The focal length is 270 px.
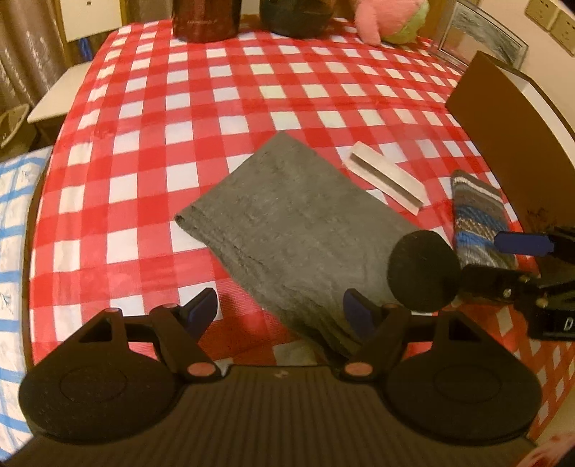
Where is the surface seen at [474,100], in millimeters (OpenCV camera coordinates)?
(276, -182, 275)

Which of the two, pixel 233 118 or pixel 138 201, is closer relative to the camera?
pixel 138 201

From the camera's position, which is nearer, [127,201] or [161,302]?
[161,302]

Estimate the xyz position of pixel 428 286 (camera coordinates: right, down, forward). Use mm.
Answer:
(118, 46, 186)

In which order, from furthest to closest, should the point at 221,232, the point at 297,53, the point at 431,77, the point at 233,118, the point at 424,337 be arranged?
the point at 431,77
the point at 297,53
the point at 233,118
the point at 221,232
the point at 424,337

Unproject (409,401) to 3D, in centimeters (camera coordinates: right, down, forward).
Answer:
(2.9, 3.8, 4.5)

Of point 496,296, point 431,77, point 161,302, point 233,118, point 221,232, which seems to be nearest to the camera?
point 496,296

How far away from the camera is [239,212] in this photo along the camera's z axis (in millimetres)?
198

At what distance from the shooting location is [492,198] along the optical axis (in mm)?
235

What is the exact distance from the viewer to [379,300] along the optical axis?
0.601 feet

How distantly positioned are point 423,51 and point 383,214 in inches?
19.11

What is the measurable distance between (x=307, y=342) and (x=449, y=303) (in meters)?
0.13

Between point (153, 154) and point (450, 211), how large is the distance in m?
0.30

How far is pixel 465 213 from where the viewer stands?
221 millimetres

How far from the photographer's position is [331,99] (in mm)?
291

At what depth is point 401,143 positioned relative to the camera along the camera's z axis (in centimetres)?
27.4

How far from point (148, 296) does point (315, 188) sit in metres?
0.15

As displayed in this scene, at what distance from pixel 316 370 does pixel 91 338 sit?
7.3 centimetres

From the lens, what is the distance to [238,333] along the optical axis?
0.17m

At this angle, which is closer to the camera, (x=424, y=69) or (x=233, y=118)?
(x=233, y=118)

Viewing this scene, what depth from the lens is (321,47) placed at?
355mm

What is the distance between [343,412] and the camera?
45 mm

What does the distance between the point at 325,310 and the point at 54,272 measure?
8.48 inches
